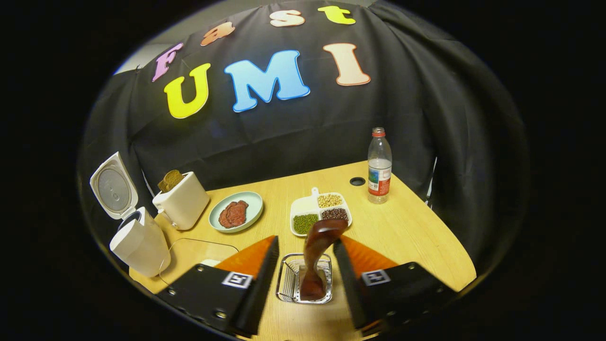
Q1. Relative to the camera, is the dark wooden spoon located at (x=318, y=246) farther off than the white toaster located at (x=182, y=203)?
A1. No

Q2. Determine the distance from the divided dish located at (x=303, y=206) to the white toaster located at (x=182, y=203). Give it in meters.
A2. 0.438 m or so.

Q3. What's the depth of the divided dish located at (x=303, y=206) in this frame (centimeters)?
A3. 45.7 cm.

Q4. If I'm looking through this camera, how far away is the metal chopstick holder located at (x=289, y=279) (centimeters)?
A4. Somewhere near 23.1 cm.

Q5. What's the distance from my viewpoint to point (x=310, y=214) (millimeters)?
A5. Depth: 418 mm.

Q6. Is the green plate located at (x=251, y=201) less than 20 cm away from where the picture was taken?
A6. No

